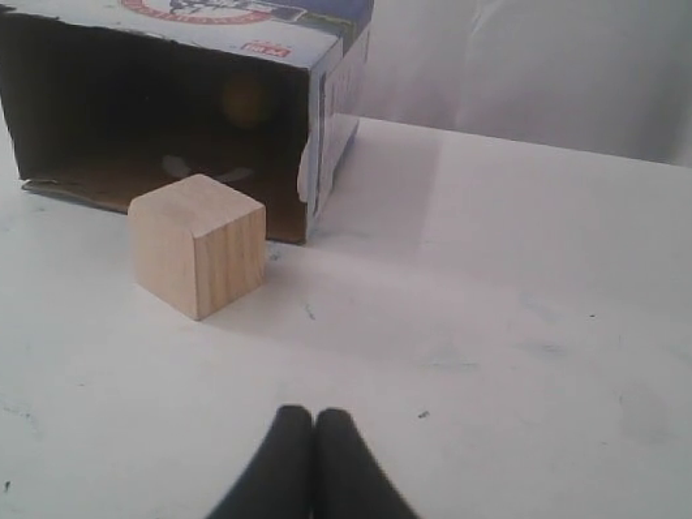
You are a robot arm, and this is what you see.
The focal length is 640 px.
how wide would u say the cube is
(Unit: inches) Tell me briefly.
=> Looks like 3.3 in.
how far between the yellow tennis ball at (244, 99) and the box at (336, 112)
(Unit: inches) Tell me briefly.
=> About 6.0 in apart.
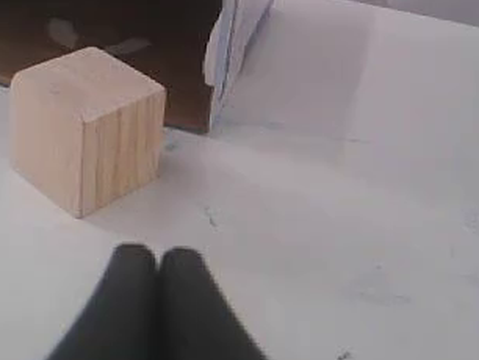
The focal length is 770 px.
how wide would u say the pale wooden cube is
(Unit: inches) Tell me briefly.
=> Looks like 3.3 in.
